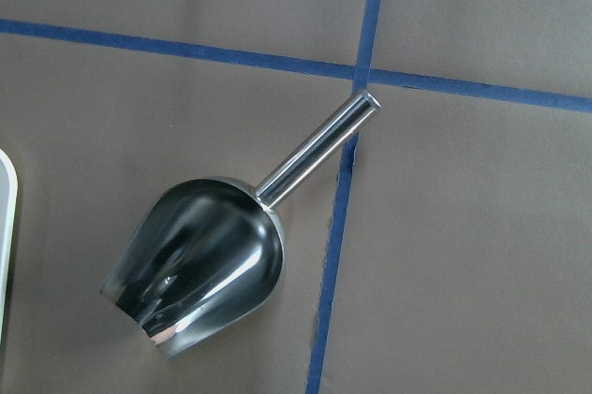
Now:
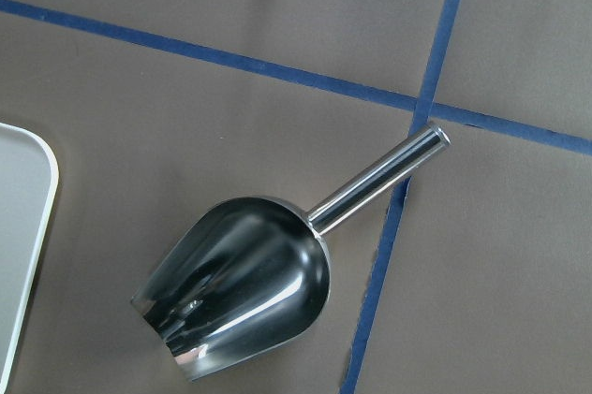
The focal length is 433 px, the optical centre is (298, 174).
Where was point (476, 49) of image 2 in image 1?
[406, 12]
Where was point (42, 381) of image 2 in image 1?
[30, 376]
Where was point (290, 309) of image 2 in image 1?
[254, 280]
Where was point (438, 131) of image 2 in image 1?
[368, 96]
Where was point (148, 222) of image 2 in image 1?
[110, 214]
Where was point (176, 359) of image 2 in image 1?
[153, 340]
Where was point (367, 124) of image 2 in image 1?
[309, 97]
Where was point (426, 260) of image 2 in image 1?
[379, 221]
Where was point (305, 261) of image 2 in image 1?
[262, 234]
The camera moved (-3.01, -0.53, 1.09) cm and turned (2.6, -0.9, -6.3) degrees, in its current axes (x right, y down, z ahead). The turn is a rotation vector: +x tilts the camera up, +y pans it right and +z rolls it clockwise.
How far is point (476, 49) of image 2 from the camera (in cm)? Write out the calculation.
Same point in image 1: (406, 12)
Lens distortion: small
Corrected for the turn = (406, 12) rotated by (-2.6, 0.9, 6.3) degrees = (427, 46)
Shift in x = 427 - 476 = -49 px
Pixels from centre = 427 - 298 = 129 px
Depth = (focal length * move right - pixels from centre * move ahead) / shift = (433 * (-3.01) - 129 * 1.09) / (-49) = (-1303.33 - 140.61) / (-49) = -1443.94 / (-49) = 29.5 cm
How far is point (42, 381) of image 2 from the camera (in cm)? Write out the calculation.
Same point in image 1: (30, 376)
Lens distortion: small
Corrected for the turn = (30, 376) rotated by (-2.6, 0.9, 6.3) degrees = (12, 367)
Shift in x = 12 - 42 = -30 px
Pixels from centre = 12 - 298 = -286 px
Depth = (focal length * move right - pixels from centre * move ahead) / shift = (433 * (-3.01) - (-286) * 1.09) / (-30) = (-1303.33 - (-311.74)) / (-30) = -991.59 / (-30) = 33.1 cm
